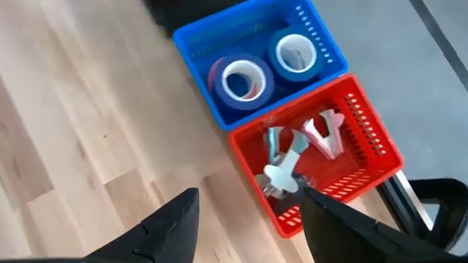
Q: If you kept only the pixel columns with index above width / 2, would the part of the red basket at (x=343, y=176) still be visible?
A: yes
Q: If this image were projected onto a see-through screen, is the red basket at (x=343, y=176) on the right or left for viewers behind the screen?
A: left
